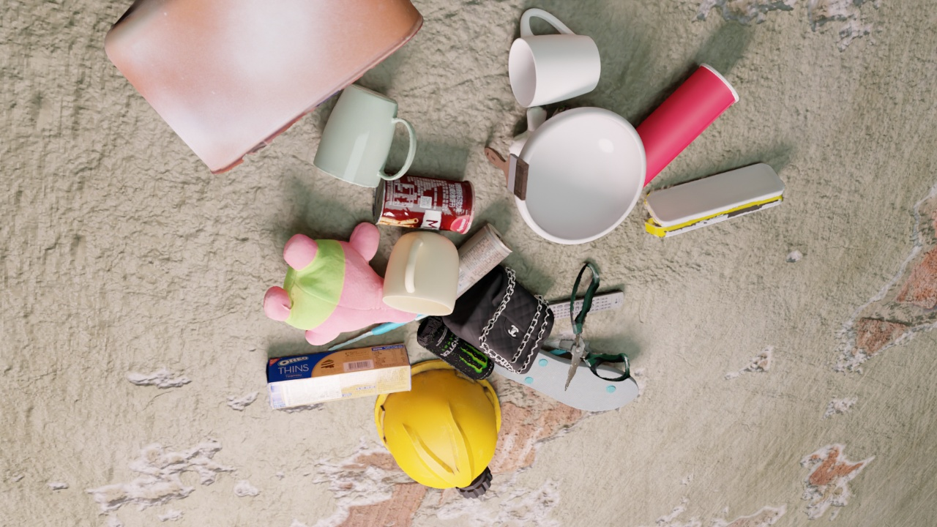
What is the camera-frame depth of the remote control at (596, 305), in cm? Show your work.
Opposite edges: (551, 310), (624, 296)
Real size across the line of sight ~ 11.9 cm
Apparent size = sqrt((624 - 551)**2 + (310 - 296)**2) = 74 px
Focal length ~ 670 px
Depth = focal length * real size / apparent size = 670 * 11.9 / 74 = 107.7 cm
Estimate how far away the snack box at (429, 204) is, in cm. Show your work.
Opposite edges: (374, 198), (473, 208)
Real size across the line of sight ~ 12.9 cm
Apparent size = sqrt((473 - 374)**2 + (208 - 198)**2) = 100 px
Depth = focal length * real size / apparent size = 670 * 12.9 / 100 = 86.4 cm
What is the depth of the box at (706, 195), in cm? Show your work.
Opposite edges: (645, 222), (784, 185)
Real size across the line of sight ~ 21.6 cm
Apparent size = sqrt((784 - 645)**2 + (222 - 185)**2) = 144 px
Depth = focal length * real size / apparent size = 670 * 21.6 / 144 = 100.5 cm
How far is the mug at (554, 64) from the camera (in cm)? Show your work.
Opposite edges: (538, 8), (538, 106)
Real size across the line of sight ~ 11.8 cm
Apparent size = 106 - 8 = 98 px
Depth = focal length * real size / apparent size = 670 * 11.8 / 98 = 80.7 cm
